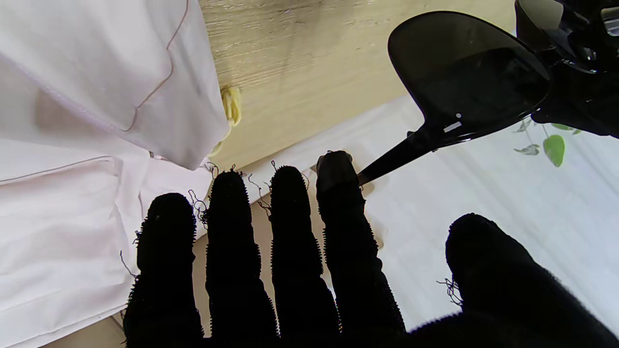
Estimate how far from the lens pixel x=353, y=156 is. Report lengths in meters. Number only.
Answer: 0.594
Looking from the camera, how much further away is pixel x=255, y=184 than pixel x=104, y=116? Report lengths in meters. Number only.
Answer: 0.431
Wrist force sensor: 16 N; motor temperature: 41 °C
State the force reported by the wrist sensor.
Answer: 16 N
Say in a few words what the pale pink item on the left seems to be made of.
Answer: Fabric with stitched seams
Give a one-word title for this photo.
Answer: Sunglasses
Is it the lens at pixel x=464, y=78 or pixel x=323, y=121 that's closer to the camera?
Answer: lens at pixel x=464, y=78
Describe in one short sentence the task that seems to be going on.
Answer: A black-gloved robotic hand seems to be handling a pair of dark sunglasses.
